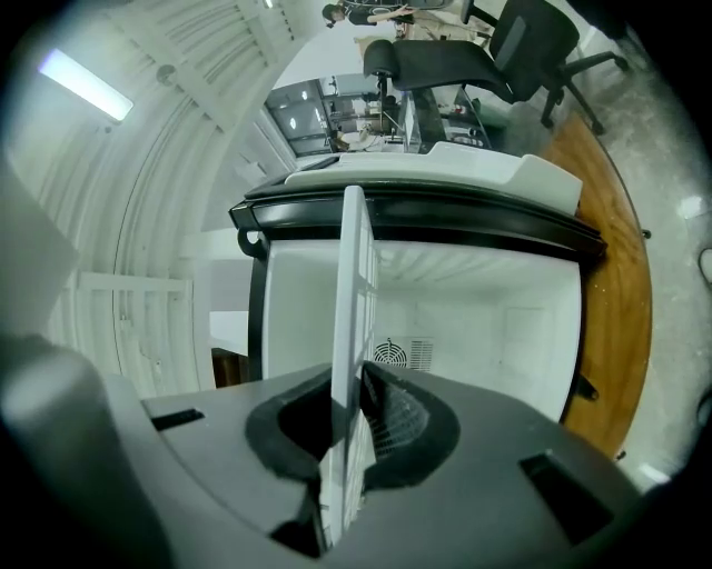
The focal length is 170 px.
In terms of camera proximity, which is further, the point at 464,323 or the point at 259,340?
the point at 464,323

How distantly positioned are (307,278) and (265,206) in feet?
0.333

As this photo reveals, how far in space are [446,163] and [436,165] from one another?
0.032 m

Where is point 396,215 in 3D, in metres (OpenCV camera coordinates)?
(0.037, -0.060, 0.141)

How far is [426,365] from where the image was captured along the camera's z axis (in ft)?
1.137

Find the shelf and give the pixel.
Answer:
(352,321)

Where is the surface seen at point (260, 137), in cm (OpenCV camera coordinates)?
(-270.5, -422.2, 358.8)

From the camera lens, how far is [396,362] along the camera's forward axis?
13.82 inches

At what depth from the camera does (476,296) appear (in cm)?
34.7

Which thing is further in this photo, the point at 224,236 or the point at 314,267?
the point at 224,236

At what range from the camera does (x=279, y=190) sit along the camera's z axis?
14.3cm

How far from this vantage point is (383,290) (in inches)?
14.66

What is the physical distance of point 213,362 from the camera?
1456 millimetres

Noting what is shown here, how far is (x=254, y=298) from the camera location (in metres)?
0.174

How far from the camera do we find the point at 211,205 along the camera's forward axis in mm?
1314

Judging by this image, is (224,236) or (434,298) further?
(224,236)

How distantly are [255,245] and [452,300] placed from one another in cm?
39.3

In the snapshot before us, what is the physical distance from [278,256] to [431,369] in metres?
0.386
